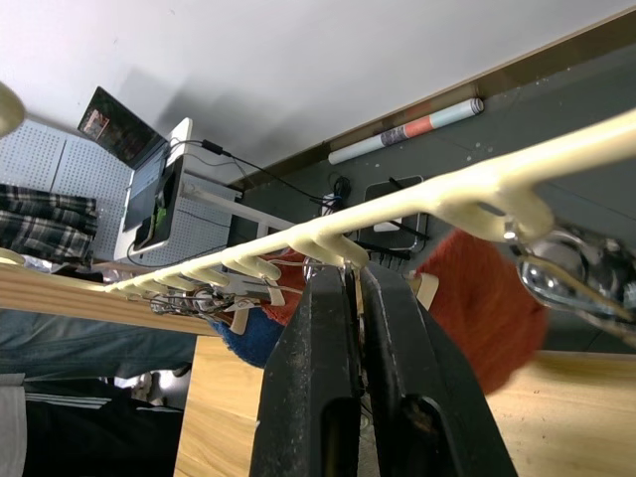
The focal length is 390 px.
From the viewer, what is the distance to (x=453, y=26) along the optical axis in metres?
0.88

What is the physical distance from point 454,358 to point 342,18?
98.4 centimetres

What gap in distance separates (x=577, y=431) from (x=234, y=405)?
1.373 ft

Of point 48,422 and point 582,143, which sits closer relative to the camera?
point 582,143

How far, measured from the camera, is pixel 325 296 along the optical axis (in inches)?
3.05

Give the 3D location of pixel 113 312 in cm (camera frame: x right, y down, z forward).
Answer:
(-25.5, 9.5, 47.5)

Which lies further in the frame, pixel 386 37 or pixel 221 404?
pixel 386 37

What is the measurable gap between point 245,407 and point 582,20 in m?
1.03

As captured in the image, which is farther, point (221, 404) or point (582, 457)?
point (221, 404)

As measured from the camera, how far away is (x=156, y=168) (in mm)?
1188

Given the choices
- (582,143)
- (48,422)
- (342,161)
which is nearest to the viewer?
(582,143)

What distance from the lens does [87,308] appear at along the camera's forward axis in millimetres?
448

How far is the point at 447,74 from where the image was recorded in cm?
103.8

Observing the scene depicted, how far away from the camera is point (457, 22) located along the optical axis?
0.87m

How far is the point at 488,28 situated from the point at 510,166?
100.6 cm

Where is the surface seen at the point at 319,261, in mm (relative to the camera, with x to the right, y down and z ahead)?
(0, 7, 103)

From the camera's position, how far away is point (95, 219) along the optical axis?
1.49 meters

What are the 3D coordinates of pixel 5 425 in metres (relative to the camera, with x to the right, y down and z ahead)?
(-0.685, 0.415, 0.831)

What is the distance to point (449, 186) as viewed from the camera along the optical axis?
0.07 metres

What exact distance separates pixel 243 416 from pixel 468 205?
20.19 inches

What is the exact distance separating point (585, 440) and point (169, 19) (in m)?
1.12

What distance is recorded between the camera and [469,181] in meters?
0.07

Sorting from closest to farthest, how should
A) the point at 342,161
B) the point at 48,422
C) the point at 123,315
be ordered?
the point at 123,315 → the point at 48,422 → the point at 342,161
